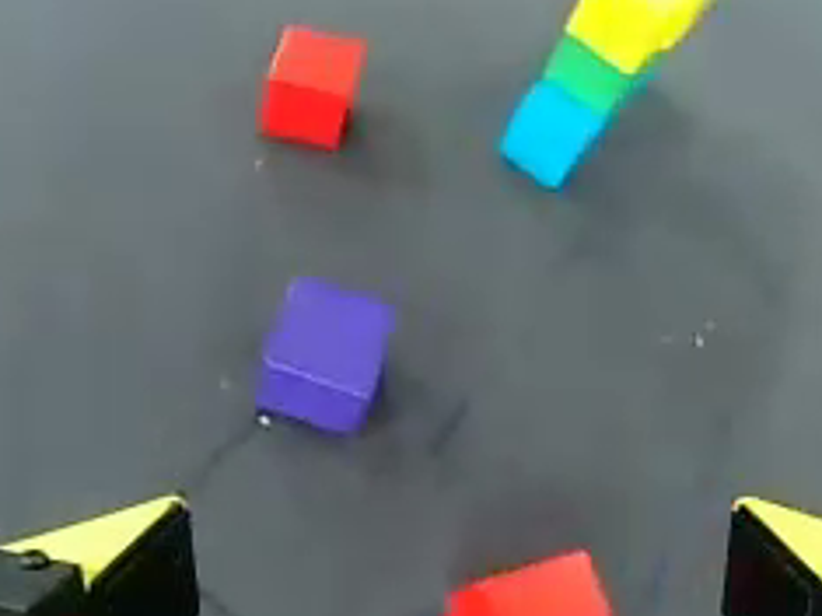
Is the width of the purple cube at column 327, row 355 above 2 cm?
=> yes
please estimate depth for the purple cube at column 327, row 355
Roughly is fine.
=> ~19 cm
